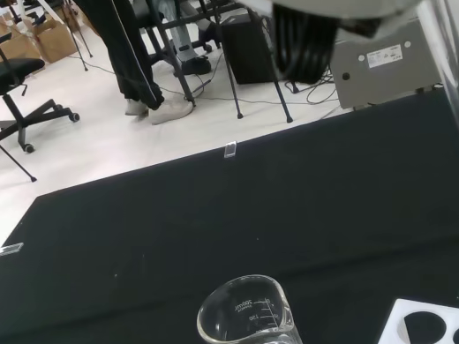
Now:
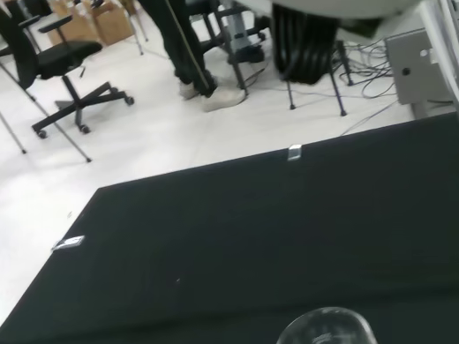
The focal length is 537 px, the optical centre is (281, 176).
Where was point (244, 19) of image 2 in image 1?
[188, 32]
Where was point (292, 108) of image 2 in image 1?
[240, 116]
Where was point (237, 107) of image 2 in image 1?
[185, 118]
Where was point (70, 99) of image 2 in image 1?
[12, 118]
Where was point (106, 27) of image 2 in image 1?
[48, 45]
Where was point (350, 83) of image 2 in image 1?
[295, 90]
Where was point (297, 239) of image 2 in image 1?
[231, 228]
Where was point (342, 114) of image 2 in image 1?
[289, 120]
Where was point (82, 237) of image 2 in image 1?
[20, 244]
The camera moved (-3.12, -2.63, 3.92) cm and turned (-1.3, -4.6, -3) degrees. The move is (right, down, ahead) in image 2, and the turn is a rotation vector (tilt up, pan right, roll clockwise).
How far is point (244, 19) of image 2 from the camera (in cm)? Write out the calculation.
In image 1: (188, 32)
Lens distortion: small
Without the rotation = (188, 32) rotated by (1.3, 4.6, 3) degrees = (239, 17)
Parallax in x = 239 - 244 = -5 px, too small to triangulate
Depth: about 357.7 cm
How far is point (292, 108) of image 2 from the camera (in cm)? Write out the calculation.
In image 1: (240, 116)
Lens distortion: small
Without the rotation = (240, 116) rotated by (1.3, 4.6, 3) degrees = (287, 103)
Parallax in x = 287 - 292 = -5 px, too small to triangulate
Depth: about 279.5 cm
